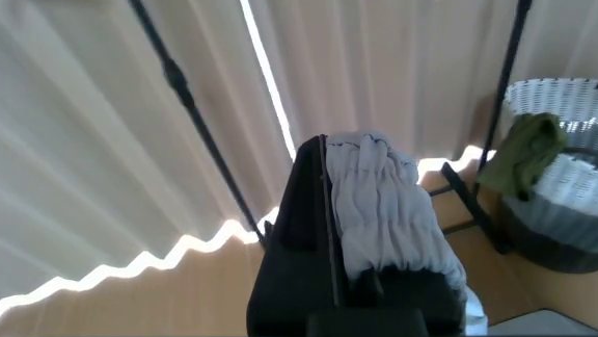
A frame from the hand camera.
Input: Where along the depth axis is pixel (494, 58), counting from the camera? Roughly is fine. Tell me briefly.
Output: Relative to the camera, pixel (494, 58) sits at a depth of 99 cm.
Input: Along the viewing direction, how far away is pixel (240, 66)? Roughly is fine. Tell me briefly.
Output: The range from the camera to pixel (240, 66) is 83 cm.
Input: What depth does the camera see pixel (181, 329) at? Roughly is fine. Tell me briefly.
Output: The camera sees pixel (181, 329) at a depth of 117 cm.
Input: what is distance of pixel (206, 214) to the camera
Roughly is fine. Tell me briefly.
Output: Looking through the camera, pixel (206, 214) is about 125 cm away.
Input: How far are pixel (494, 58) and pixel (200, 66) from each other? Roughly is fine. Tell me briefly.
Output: Pixel (494, 58) and pixel (200, 66) sit about 85 cm from each other.
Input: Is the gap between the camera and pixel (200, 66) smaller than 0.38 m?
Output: no
